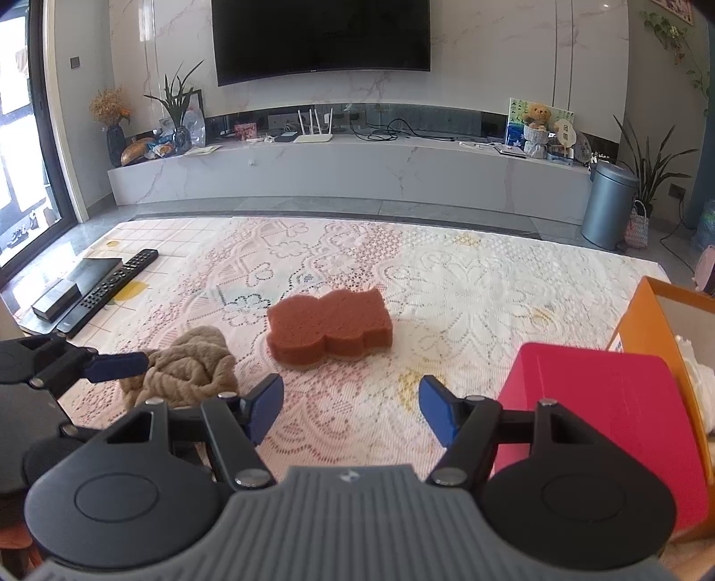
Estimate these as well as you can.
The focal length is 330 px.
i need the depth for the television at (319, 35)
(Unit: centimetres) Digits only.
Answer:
129.0
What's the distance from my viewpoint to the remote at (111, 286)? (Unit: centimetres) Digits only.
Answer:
41.7
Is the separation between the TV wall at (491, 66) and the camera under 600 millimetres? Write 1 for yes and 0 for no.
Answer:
0
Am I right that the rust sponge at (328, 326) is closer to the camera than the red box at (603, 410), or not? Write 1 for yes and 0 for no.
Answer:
0
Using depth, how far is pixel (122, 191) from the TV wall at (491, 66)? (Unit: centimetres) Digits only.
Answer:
251.5
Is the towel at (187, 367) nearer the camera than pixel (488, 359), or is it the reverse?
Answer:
towel at (187, 367)
